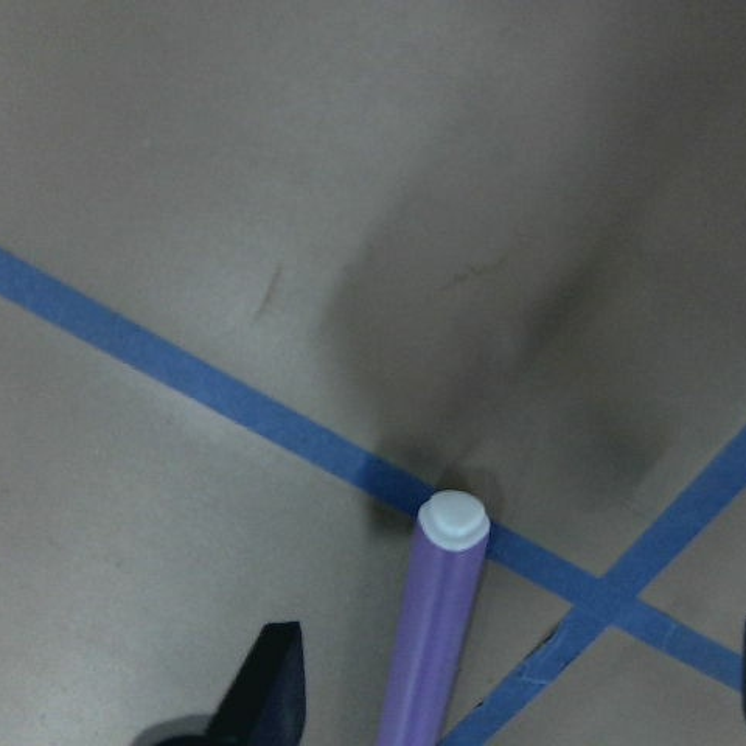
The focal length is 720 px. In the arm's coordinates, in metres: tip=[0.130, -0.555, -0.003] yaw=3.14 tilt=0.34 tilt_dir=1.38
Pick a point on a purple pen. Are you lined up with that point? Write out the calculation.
Purple pen: at (453, 524)
Spot straight below the gripper: (518, 588)
Error right in the picture ≈ -0.014 m
Error up in the picture ≈ 0.028 m
Picture right, in the arm's axes = (cos(yaw), sin(yaw)) = (cos(3.14), sin(3.14)) = (-1.000, 0.002)
Picture up, in the arm's axes = (-sin(yaw), cos(yaw)) = (-0.002, -1.000)
Move = error right · picture right + error up · picture up = -0.014 · (-1.000, 0.002) + 0.028 · (-0.002, -1.000) = (0.014, -0.028) m
Goal = tip + move = (0.130, -0.555) + (0.014, -0.028) = (0.144, -0.583) m
Distance to move = √(0.014² + (-0.028)²) = 0.031 m
Lined up (within 0.02 m)? 0.031 ≥ 0.02, so no
